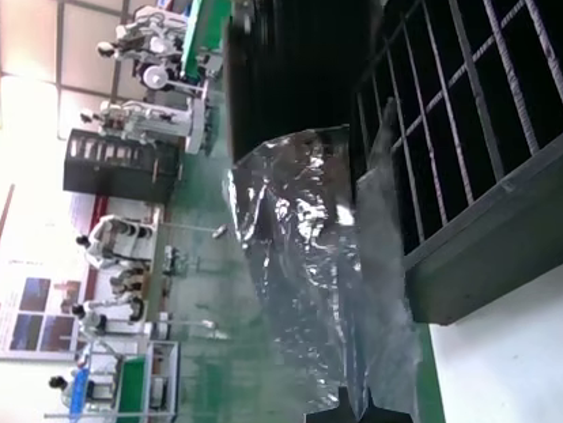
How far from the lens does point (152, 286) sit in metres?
4.902

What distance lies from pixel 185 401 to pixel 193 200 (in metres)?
2.533

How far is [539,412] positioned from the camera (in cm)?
49.1

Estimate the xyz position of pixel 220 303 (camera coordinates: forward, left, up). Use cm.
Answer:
(528.3, 57.4, -89.9)

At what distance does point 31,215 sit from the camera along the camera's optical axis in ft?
28.306

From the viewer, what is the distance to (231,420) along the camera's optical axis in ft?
14.526

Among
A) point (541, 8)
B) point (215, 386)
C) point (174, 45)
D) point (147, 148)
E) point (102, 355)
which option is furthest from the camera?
point (147, 148)

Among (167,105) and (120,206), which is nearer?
(167,105)

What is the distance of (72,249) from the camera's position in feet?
28.120

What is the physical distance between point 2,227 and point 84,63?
9.127ft

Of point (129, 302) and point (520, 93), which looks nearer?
point (520, 93)

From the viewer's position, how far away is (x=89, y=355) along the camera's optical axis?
23.471 feet

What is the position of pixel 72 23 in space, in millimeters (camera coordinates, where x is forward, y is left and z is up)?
(7421, 2780, 2520)

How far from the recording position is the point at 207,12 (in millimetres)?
4524

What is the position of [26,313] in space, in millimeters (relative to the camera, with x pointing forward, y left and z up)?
(8027, 3637, -1465)

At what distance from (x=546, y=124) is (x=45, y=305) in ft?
28.468

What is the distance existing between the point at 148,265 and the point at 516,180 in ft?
15.702

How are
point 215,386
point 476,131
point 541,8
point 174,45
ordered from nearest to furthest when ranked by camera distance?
point 541,8 < point 476,131 < point 215,386 < point 174,45

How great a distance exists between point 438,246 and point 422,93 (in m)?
0.188

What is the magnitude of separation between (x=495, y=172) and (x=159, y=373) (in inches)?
281.91

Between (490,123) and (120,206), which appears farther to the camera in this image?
(120,206)

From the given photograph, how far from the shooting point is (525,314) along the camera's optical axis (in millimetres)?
526

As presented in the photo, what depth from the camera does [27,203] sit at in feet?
28.473
